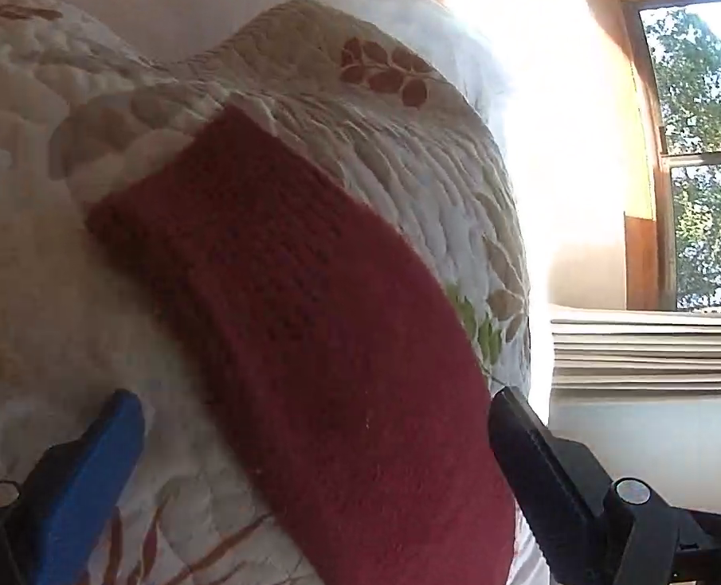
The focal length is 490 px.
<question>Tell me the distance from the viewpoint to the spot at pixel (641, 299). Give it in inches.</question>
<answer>68.0 inches</answer>
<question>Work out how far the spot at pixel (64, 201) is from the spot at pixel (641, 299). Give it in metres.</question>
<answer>2.017 metres</answer>
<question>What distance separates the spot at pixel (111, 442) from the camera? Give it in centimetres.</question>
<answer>8.5 centimetres</answer>
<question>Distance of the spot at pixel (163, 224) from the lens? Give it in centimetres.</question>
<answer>11.9 centimetres</answer>
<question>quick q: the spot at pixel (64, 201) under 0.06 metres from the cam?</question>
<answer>No</answer>
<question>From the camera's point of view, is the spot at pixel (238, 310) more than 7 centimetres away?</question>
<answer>Yes</answer>
